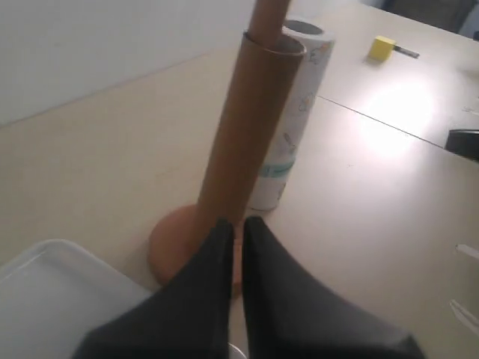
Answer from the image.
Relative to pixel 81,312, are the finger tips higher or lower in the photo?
higher
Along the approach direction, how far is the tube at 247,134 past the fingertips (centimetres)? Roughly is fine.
19 centimetres
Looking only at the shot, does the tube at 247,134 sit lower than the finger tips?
no
